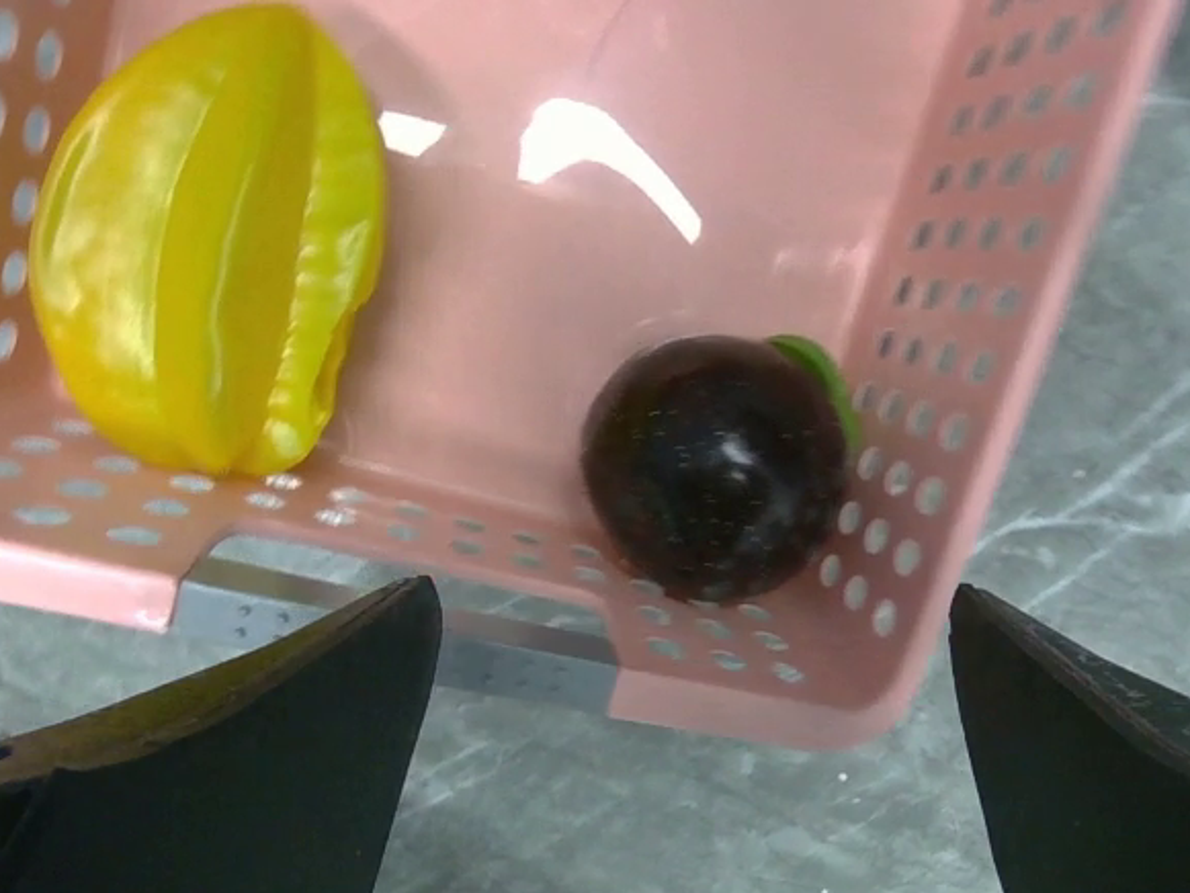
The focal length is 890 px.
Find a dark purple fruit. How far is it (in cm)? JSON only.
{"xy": [713, 470], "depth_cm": 19.2}
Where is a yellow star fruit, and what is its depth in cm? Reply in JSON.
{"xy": [203, 238], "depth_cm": 16.1}
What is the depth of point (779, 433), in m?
0.19
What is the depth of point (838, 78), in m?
0.23
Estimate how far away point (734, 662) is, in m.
0.19
